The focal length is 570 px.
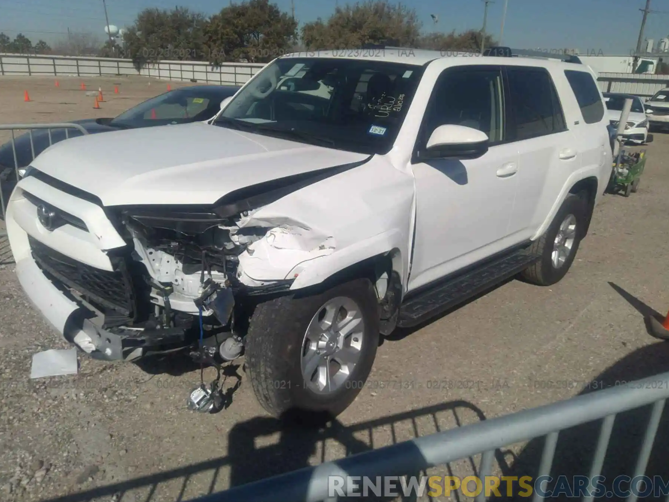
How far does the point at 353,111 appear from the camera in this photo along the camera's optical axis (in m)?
3.96

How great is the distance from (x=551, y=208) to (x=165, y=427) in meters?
3.83

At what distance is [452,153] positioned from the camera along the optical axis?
3.60 m

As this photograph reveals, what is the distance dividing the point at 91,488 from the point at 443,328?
2946mm

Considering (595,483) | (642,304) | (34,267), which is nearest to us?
(595,483)

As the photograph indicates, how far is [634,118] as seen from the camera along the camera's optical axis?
18.0m

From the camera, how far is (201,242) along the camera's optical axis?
3.04 metres

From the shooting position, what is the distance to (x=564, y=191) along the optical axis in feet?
17.4

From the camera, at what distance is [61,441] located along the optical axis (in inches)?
126

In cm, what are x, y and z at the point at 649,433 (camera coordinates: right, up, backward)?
(106, -61, -190)

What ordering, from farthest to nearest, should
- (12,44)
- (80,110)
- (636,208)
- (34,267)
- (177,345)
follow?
1. (12,44)
2. (80,110)
3. (636,208)
4. (34,267)
5. (177,345)

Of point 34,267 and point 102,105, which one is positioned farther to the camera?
point 102,105

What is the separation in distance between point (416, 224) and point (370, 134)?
0.67m

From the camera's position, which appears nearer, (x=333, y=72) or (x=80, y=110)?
(x=333, y=72)

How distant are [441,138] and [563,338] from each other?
2.27 m

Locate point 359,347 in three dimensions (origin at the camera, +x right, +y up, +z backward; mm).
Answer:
(158, -607, -3551)

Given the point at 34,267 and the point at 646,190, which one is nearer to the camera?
the point at 34,267

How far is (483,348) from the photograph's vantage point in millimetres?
4503

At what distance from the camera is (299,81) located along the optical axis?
4442 millimetres

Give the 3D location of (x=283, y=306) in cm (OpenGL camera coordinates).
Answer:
(-27, -30, -303)

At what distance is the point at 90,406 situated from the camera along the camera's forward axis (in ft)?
11.5

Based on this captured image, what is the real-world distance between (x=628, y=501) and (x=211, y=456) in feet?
6.79

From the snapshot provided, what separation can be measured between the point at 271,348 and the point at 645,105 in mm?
25180
